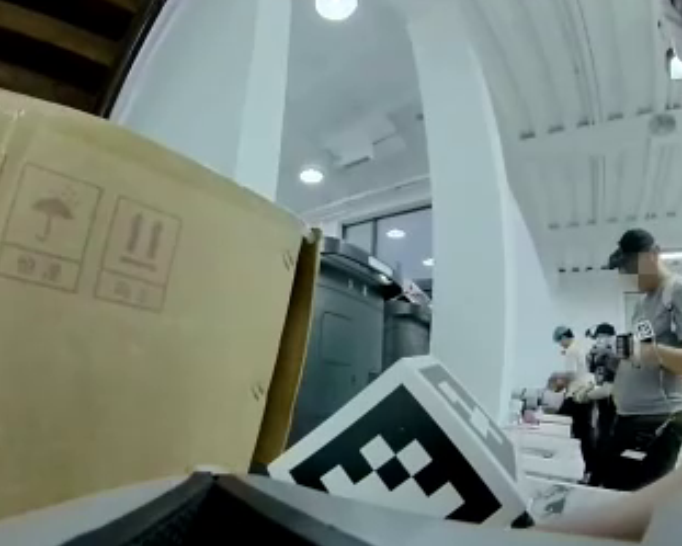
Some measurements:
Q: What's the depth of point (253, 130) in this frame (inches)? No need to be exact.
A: 23
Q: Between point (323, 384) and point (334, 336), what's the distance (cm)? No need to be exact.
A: 12
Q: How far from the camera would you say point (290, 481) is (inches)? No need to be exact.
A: 4
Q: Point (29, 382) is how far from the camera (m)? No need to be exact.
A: 0.12
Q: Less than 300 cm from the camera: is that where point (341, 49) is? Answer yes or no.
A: No.
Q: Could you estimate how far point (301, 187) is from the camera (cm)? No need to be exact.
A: 690
